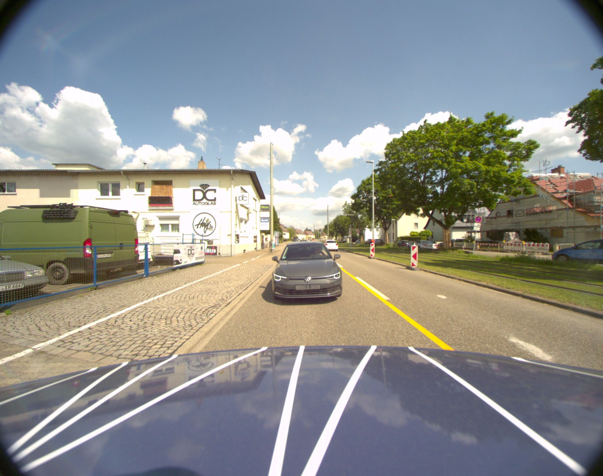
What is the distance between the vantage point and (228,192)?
58.6 feet

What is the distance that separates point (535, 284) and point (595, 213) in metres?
26.6

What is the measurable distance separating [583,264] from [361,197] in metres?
30.0

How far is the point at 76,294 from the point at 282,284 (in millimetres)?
6129

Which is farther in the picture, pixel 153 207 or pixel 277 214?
pixel 277 214

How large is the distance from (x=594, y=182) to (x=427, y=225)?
26.2 metres

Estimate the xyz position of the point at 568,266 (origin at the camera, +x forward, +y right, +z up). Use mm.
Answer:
(10971, 13784, -1362)

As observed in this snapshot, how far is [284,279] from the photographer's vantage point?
490cm

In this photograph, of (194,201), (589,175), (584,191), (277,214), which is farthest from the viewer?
(277,214)

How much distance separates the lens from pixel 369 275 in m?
9.16

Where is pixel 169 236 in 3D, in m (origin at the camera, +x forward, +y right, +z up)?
(18.02, -11.33, 0.37)

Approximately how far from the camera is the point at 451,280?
26.2ft

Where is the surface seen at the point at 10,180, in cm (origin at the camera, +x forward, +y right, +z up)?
(1792, -2476, 509)

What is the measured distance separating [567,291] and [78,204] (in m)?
29.7

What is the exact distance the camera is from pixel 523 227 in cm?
2808

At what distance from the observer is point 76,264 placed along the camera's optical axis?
5.51 meters

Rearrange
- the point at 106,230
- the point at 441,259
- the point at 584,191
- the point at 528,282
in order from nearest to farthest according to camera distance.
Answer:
1. the point at 106,230
2. the point at 528,282
3. the point at 441,259
4. the point at 584,191

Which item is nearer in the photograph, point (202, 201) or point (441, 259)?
point (441, 259)

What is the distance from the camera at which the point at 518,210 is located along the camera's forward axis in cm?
2782

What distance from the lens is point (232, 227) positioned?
17.8 meters

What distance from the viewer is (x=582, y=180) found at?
89.2ft

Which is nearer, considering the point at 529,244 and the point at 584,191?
the point at 529,244

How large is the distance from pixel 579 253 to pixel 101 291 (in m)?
22.3
